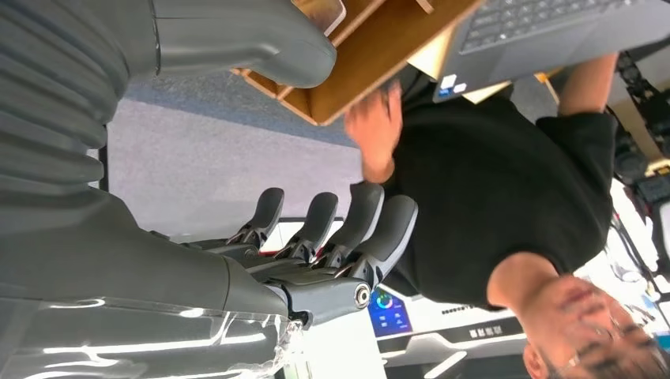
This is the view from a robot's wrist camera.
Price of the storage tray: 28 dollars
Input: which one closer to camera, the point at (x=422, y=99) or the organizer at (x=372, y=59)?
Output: The organizer at (x=372, y=59)
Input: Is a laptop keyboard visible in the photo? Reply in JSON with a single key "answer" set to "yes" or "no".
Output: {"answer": "yes"}
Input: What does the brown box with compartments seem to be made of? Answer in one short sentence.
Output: It seems to be made of wood.
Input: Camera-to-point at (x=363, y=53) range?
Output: 19.6 cm
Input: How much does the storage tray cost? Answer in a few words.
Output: 28 dollars
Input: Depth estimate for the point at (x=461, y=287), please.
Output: 62.7 cm
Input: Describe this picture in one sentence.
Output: An upside-down view shows a grey robot hand and arm near a person in a black T-shirt, with a laptop and a brown divided box close by.
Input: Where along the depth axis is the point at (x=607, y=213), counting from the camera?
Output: 64.1 cm
